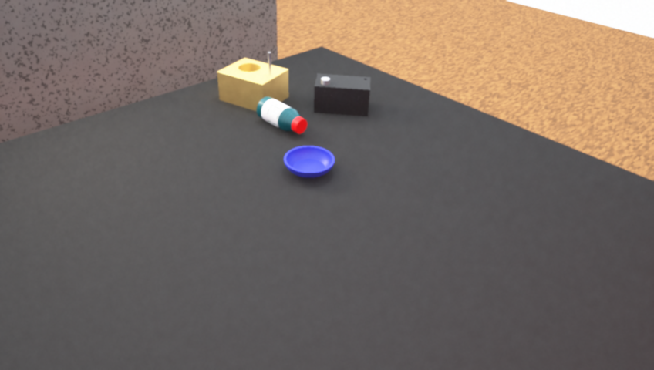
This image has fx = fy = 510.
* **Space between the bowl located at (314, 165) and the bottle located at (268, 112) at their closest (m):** 0.067 m
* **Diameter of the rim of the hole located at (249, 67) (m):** 0.048 m
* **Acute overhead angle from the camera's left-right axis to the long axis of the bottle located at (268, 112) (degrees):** 44 degrees
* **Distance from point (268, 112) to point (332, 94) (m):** 0.144 m
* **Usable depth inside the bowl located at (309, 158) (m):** 0.018 m
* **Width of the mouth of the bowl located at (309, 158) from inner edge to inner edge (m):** 0.080 m
